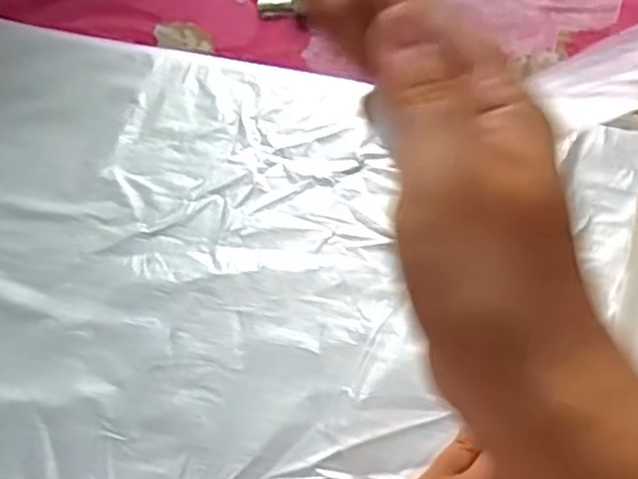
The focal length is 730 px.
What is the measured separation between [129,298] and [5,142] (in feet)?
0.42

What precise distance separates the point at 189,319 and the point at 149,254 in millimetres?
45

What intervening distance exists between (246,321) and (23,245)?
13.4cm

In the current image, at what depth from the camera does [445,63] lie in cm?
18.7

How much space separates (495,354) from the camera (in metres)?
0.16

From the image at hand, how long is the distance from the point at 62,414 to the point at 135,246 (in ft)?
0.31

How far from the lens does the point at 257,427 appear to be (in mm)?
359

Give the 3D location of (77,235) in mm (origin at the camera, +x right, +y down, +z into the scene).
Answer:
(-130, 0, 413)

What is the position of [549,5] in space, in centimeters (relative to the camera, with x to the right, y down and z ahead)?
(14.2, -14.0, 44.3)

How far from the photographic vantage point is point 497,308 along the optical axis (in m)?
0.16

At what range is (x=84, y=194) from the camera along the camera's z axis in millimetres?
426

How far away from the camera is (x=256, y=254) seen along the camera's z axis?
0.40 metres

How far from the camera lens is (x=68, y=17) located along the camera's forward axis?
47.5 cm

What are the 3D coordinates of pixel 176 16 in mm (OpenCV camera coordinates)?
(-86, -137, 475)

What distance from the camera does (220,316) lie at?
38.8 cm

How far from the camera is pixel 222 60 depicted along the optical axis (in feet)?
1.48
